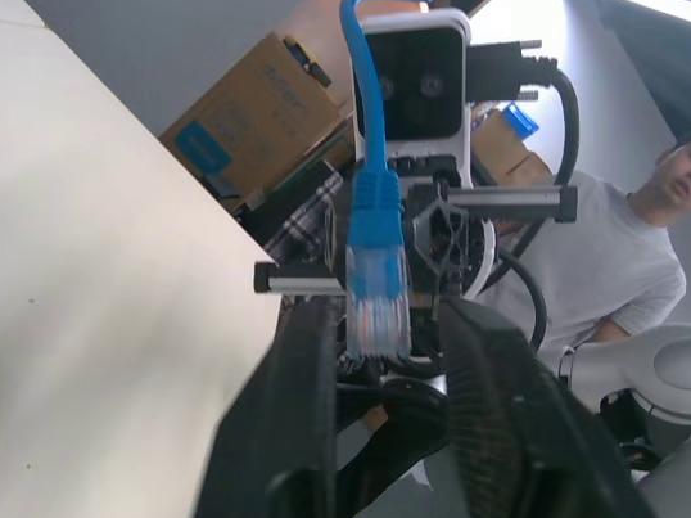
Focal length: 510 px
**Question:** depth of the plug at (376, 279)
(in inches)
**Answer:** 4.1 inches

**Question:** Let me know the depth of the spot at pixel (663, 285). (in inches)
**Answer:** 39.2 inches

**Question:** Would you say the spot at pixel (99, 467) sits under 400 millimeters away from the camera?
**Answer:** yes

